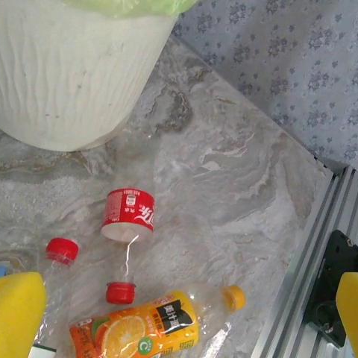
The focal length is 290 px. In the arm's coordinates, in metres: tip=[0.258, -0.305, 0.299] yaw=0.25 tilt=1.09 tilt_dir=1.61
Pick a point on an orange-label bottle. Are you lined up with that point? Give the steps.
Orange-label bottle: pixel (146, 328)
Where the gripper would land if lowered vertically: (97, 346)
Gap right in the image: about 0.045 m
Gap up in the image: about 0.018 m
Image right, in the arm's axes = (cos(yaw), sin(yaw)) = (cos(0.25), sin(0.25)) = (0.969, 0.247)
Image up, in the arm's axes = (-sin(yaw), cos(yaw)) = (-0.247, 0.969)
Move = gap right * image right + gap up * image up = 0.045 * (0.969, 0.247) + 0.018 * (-0.247, 0.969) = (0.039, 0.029) m
Target = tip + move = (0.258, -0.305) + (0.039, 0.029) = (0.297, -0.276) m
Distance to move = sqrt(0.039^2 + 0.029^2) = 0.049 m
Lined up (within 0.02 m)? 0.049 >= 0.02, so no
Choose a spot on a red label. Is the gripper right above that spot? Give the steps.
Red label: pixel (128, 213)
Where the gripper would land if lowered vertically: (97, 346)
Gap right in the image: about 0.012 m
Gap up in the image: about 0.135 m
Image right, in the arm's axes = (cos(yaw), sin(yaw)) = (cos(0.25), sin(0.25)) = (0.969, 0.247)
Image up, in the arm's axes = (-sin(yaw), cos(yaw)) = (-0.247, 0.969)
Move = gap right * image right + gap up * image up = 0.012 * (0.969, 0.247) + 0.135 * (-0.247, 0.969) = (-0.022, 0.134) m
Target = tip + move = (0.258, -0.305) + (-0.022, 0.134) = (0.236, -0.171) m
Distance to move = sqrt((-0.022)^2 + 0.134^2) = 0.136 m
Lined up (within 0.02 m)? 0.136 >= 0.02, so no
